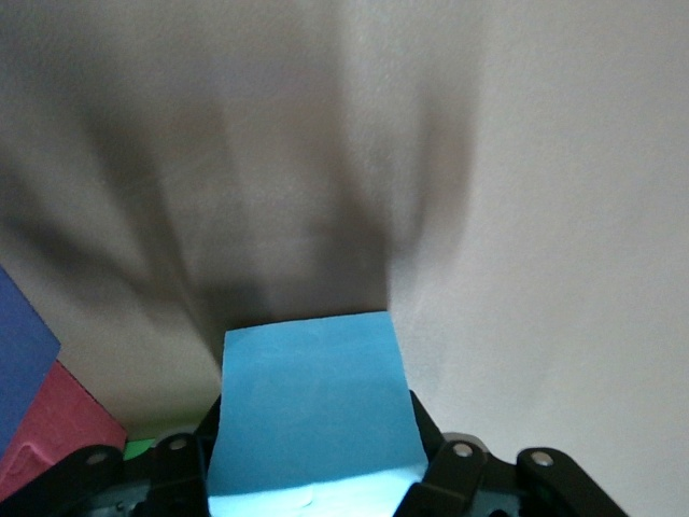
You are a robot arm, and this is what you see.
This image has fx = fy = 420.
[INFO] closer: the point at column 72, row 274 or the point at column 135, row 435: The point at column 72, row 274
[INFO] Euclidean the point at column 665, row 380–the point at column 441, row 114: 204 millimeters
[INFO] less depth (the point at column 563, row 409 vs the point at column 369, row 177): The point at column 369, row 177
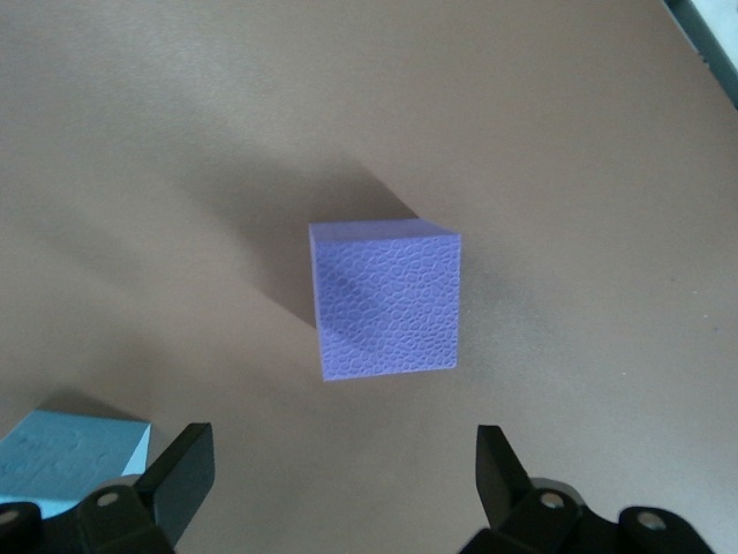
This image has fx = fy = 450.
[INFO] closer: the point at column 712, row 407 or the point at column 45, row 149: The point at column 45, row 149
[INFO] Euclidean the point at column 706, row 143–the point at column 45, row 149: 353 millimeters
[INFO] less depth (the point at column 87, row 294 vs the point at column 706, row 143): The point at column 87, row 294
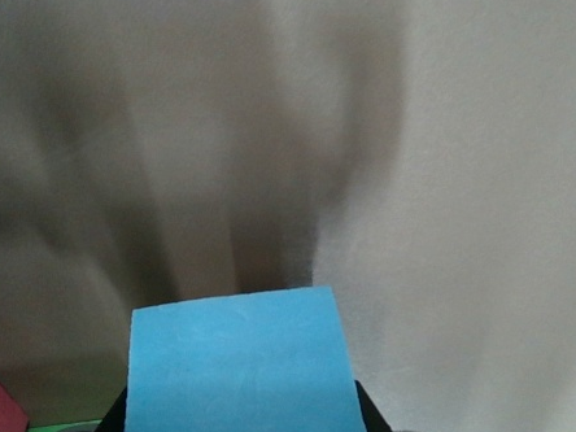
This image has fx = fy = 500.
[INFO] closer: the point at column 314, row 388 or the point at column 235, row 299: The point at column 314, row 388
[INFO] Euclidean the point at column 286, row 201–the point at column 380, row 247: 40 millimeters
